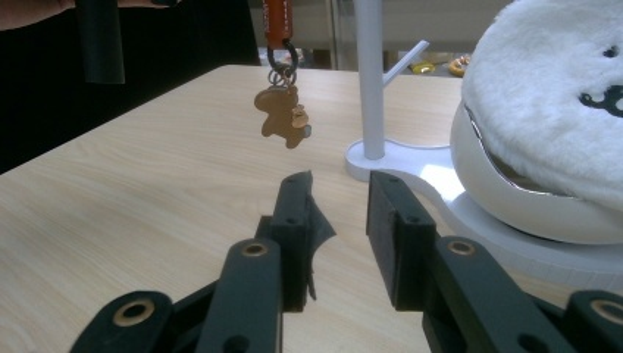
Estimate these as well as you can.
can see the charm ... true
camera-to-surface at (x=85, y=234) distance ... 296 millimeters
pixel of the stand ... (x=371, y=81)
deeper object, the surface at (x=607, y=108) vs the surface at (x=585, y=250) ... the surface at (x=585, y=250)
